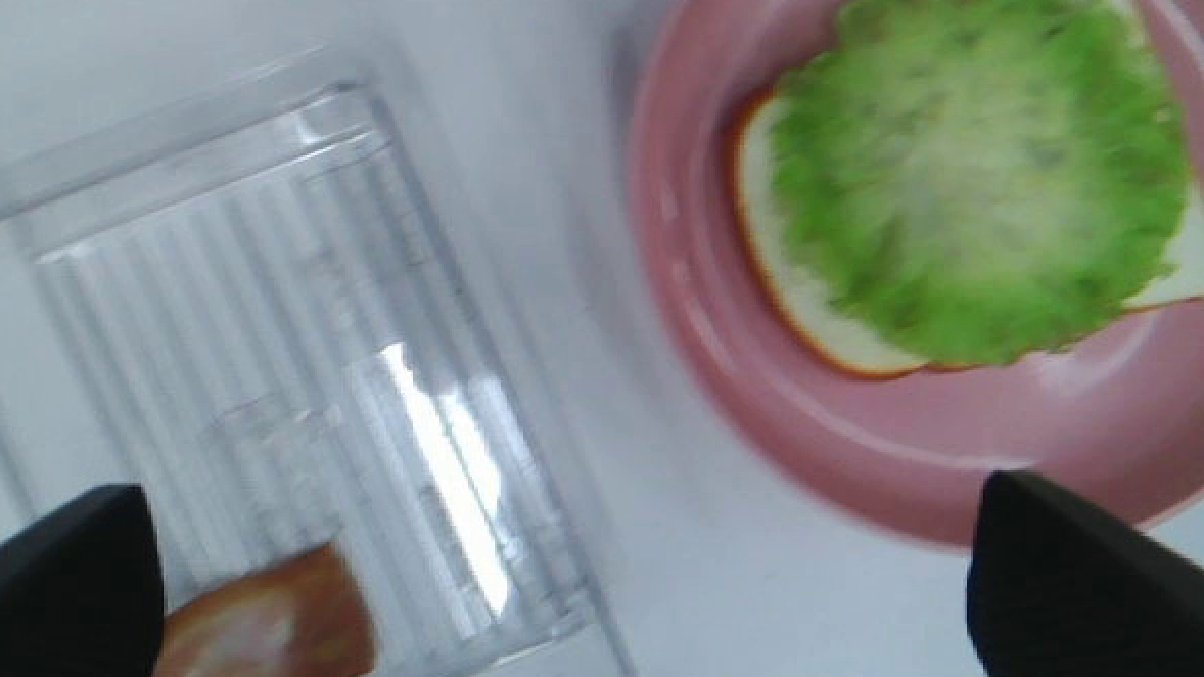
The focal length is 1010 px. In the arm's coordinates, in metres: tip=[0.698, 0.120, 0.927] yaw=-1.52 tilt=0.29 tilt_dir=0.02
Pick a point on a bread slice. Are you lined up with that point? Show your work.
Bread slice: pixel (843, 340)
Where the gripper would land: (545, 342)
Error right in the picture ≈ 0.087 m
Error up in the picture ≈ 0.005 m
Picture right, in the arm's axes = (cos(yaw), sin(yaw)) = (cos(-1.52), sin(-1.52)) = (0.051, -0.999)
Picture up, in the arm's axes = (-sin(yaw), cos(yaw)) = (0.999, 0.051)
Move = error right * picture right + error up * picture up = 0.087 * (0.051, -0.999) + 0.005 * (0.999, 0.051) = (0.009, -0.087) m
Target = tip + move = (0.698, 0.120) + (0.009, -0.087) = (0.707, 0.033) m
Length of the move = sqrt(0.009^2 + (-0.087)^2) = 0.087 m
Lined up (within 0.02 m)? 0.087 >= 0.02, so no
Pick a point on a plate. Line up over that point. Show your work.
Plate: pixel (1115, 416)
Where the gripper would land: (545, 342)
Error right in the picture ≈ 0.177 m
Error up in the picture ≈ -0.019 m
Picture right, in the arm's axes = (cos(yaw), sin(yaw)) = (cos(-1.52), sin(-1.52)) = (0.051, -0.999)
Picture up, in the arm's axes = (-sin(yaw), cos(yaw)) = (0.999, 0.051)
Move = error right * picture right + error up * picture up = 0.177 * (0.051, -0.999) + (-0.019) * (0.999, 0.051) = (-0.010, -0.178) m
Target = tip + move = (0.698, 0.120) + (-0.010, -0.178) = (0.688, -0.058) m
Length of the move = sqrt((-0.010)^2 + (-0.178)^2) = 0.178 m
Already lined up (within 0.02 m)? 0.178 >= 0.02, so no
